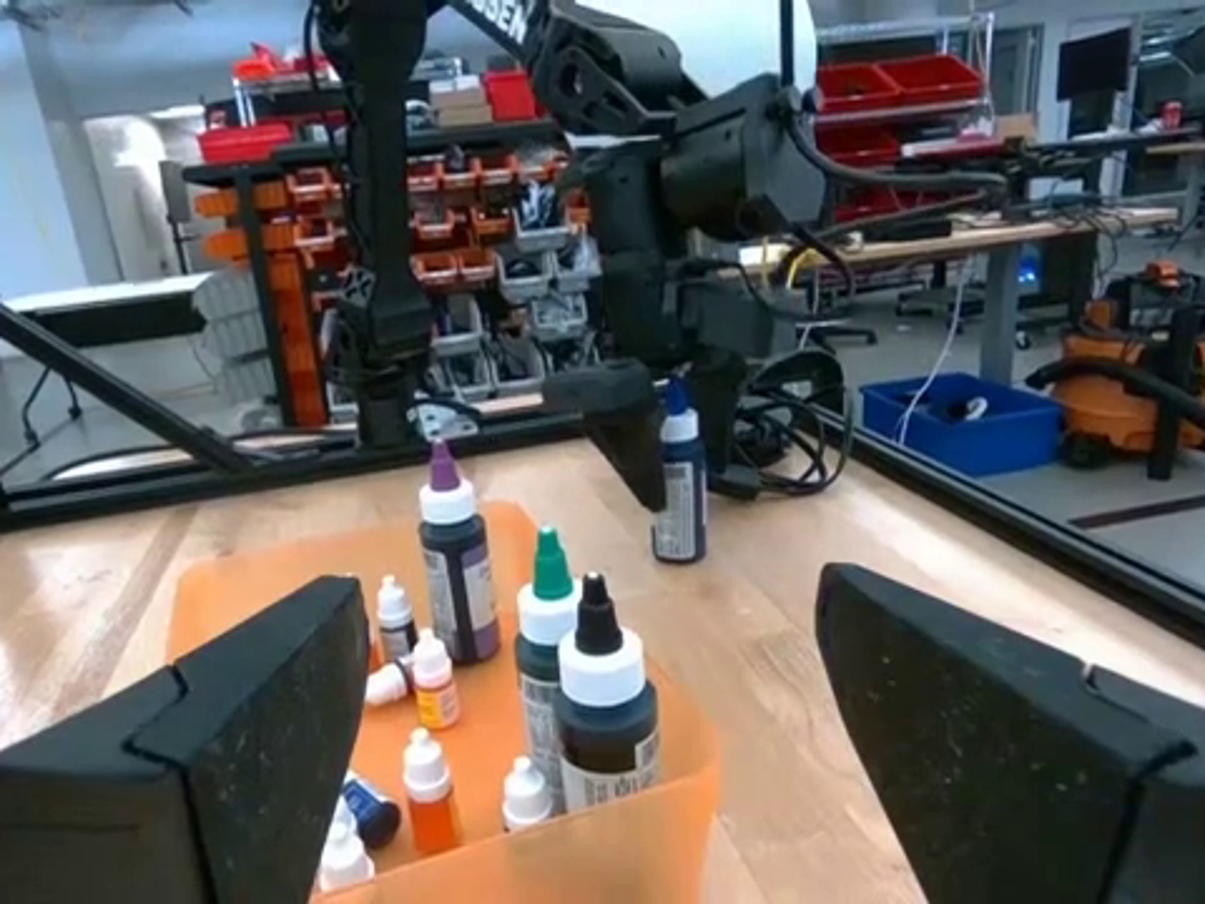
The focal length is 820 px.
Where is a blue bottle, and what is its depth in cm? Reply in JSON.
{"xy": [679, 523], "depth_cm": 50.7}
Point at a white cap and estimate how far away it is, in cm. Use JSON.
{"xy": [428, 779], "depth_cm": 29.5}
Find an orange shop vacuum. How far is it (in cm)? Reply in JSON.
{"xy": [1143, 375], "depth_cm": 233.0}
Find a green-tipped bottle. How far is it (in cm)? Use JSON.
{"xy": [551, 598], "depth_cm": 27.6}
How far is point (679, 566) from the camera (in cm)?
51.4
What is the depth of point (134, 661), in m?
0.47
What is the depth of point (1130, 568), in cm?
41.5
